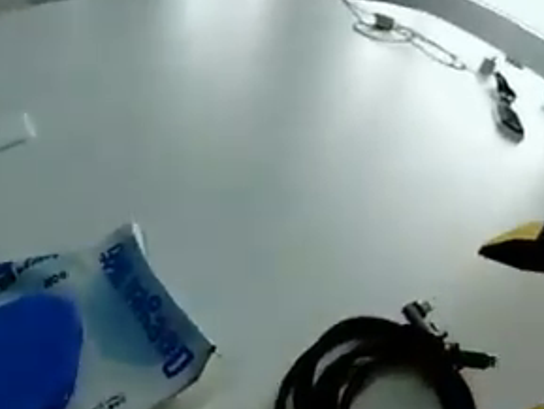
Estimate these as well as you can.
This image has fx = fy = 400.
[INFO] the spot at x=68, y=44 distance to camera: 19 inches.
[INFO] the spot at x=48, y=68 distance to camera: 16 inches.
[INFO] the spot at x=25, y=144 distance to camera: 12 inches.
